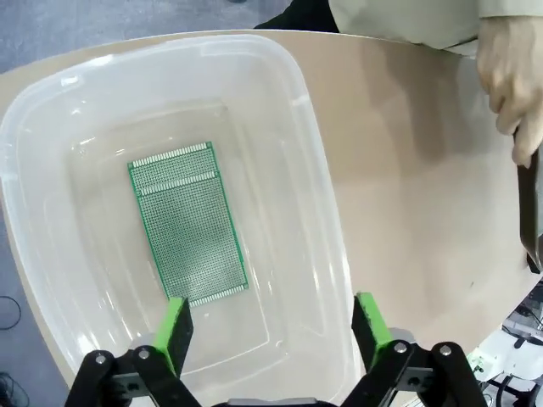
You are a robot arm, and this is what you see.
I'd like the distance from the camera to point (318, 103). 31.4 centimeters
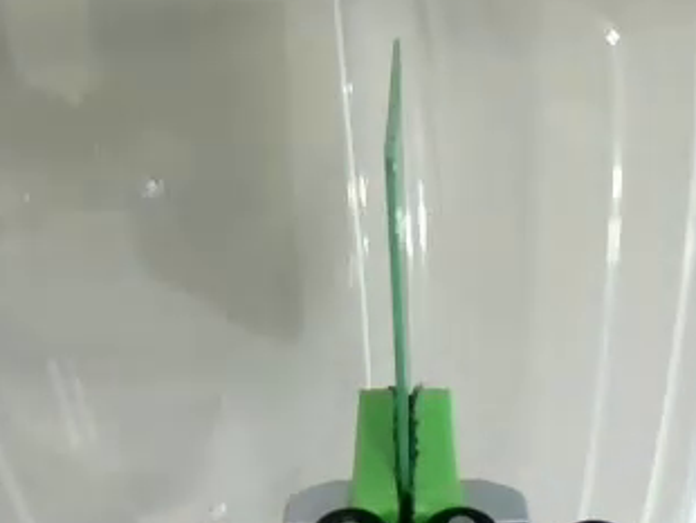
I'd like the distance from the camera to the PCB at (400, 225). 23.6 centimeters
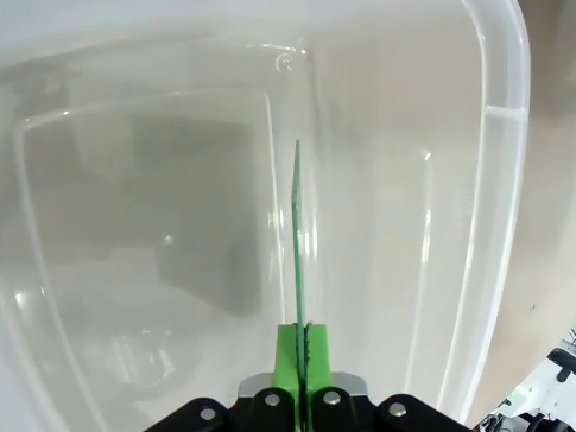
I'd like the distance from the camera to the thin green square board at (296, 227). 21.5 centimeters
